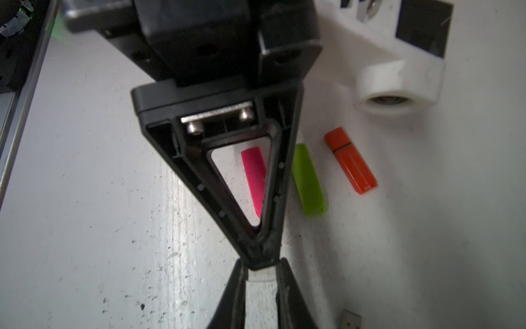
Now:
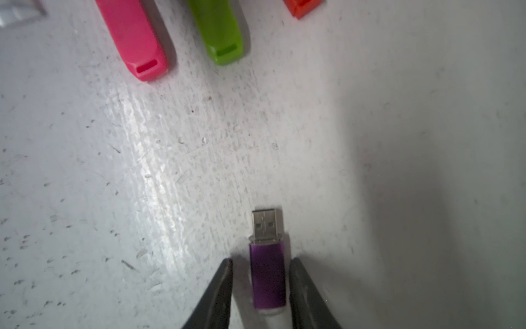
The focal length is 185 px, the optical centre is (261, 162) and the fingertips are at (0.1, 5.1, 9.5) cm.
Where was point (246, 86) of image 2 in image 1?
[324, 232]
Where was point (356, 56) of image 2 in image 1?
[400, 223]
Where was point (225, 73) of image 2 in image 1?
[311, 221]
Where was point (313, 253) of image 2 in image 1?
out of view
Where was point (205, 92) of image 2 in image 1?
[297, 231]
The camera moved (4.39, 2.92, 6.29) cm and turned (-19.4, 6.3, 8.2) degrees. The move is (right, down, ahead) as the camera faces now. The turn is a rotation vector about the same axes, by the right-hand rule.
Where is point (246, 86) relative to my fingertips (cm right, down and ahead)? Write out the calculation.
Same point in image 1: (324, 232)
Lens distortion: small, but non-square pixels can throw off triangulation
Depth ≈ 9.5 cm
Right of the camera ≈ -0.7 cm
Down from the camera ≈ -3.7 cm
From the fingertips = (right, down, depth) - fingertips = (-0.7, -3.7, 9.5) - (0.1, 5.1, 9.5) = (-0.8, -8.8, 0.0) cm
If I closed now, would that point be between the fingertips? no
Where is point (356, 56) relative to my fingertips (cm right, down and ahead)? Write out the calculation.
Same point in image 1: (400, 223)
Lens distortion: small, but non-square pixels can throw off triangulation
Depth ≈ 9.7 cm
Right of the camera ≈ 5.0 cm
Down from the camera ≈ -5.2 cm
From the fingertips = (right, down, depth) - fingertips = (5.0, -5.2, 9.7) - (0.1, 5.1, 9.5) = (4.9, -10.3, 0.2) cm
If I closed now, would that point be between the fingertips? no
